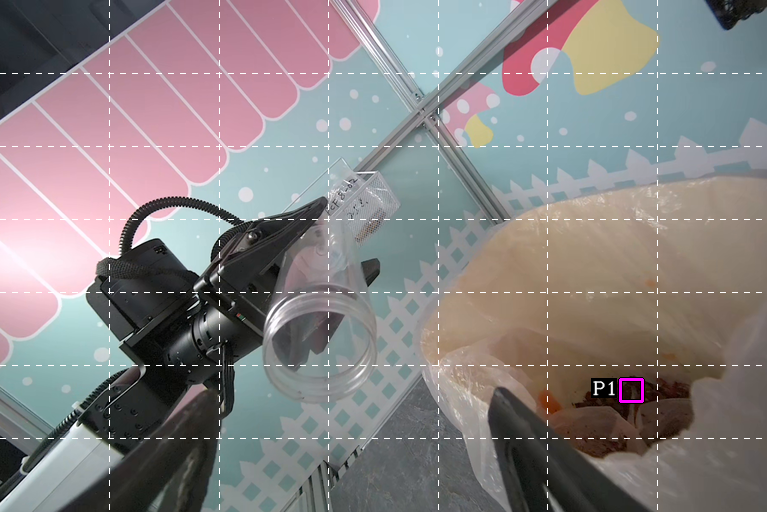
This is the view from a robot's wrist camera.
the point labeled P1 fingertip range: 40.3 centimetres.
